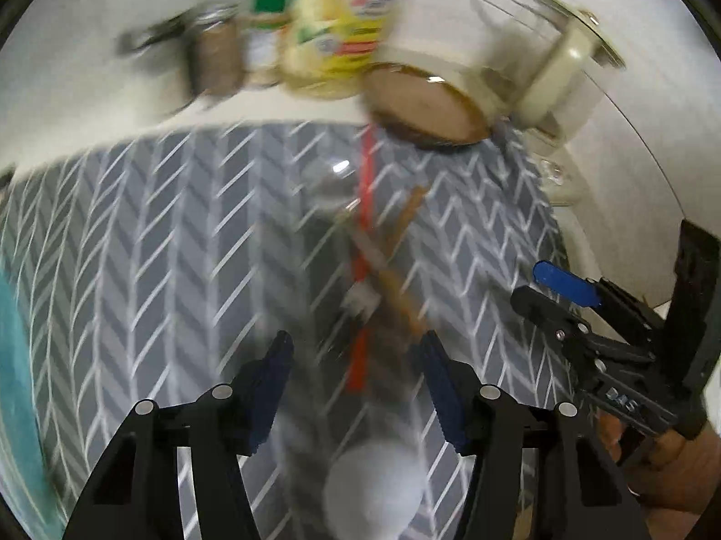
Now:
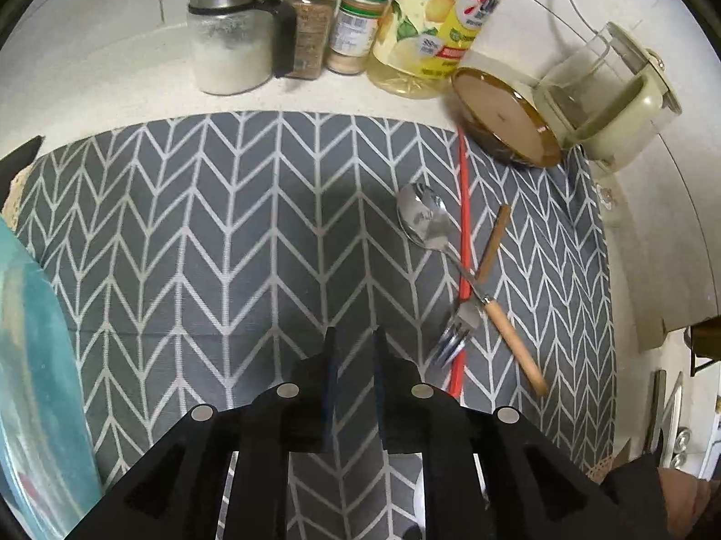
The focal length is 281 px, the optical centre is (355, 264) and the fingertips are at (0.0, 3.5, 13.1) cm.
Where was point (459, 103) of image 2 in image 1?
[372, 97]
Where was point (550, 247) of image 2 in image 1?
[484, 228]
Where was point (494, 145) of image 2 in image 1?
[407, 131]
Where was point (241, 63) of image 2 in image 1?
[163, 89]
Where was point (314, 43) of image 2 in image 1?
[221, 63]
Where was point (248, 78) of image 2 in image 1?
[171, 103]
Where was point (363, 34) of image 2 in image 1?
[271, 45]
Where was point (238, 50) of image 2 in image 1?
[159, 78]
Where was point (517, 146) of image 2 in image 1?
[435, 128]
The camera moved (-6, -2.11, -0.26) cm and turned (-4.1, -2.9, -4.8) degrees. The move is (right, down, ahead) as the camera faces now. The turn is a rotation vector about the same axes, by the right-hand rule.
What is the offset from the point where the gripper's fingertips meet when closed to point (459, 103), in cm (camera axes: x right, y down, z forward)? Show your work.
Same point in image 1: (372, 97)
Lens distortion: too large to triangulate
Estimated depth ≈ 21.3 cm
Right of the camera ≈ 9.5 cm
Down from the camera ≈ -14.7 cm
From the fingertips = (right, down, depth) - fingertips = (9.5, -14.7, 21.3) - (0.0, 3.5, 13.1) = (9.5, -18.2, 8.2) cm
Between the fingers? no
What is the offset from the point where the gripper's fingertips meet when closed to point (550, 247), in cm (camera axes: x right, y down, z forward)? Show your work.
Same point in image 1: (484, 228)
Lens distortion: too large to triangulate
Estimated depth ≈ 22.3 cm
Right of the camera ≈ 18.9 cm
Down from the camera ≈ -1.7 cm
From the fingertips = (right, down, depth) - fingertips = (18.9, -1.7, 22.3) - (0.0, 3.5, 13.1) = (18.9, -5.2, 9.2) cm
Between the fingers? no
